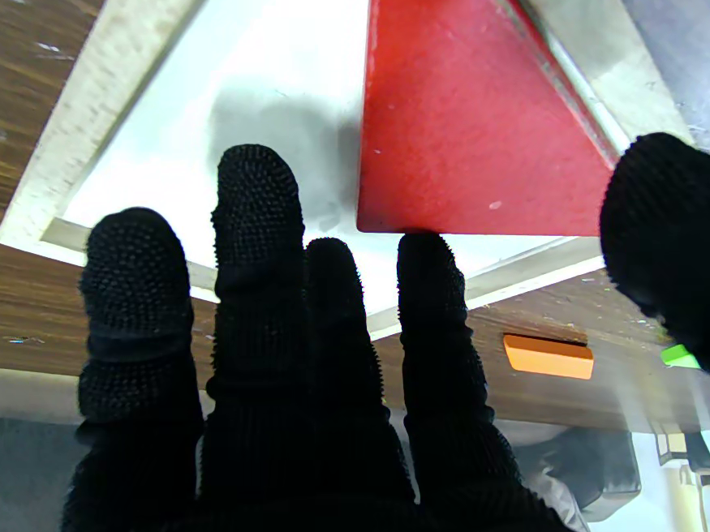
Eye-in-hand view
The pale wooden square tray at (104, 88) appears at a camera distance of 82 millimetres.
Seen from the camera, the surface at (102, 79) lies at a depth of 80 millimetres.
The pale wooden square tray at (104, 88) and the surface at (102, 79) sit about 2 millimetres from each other.
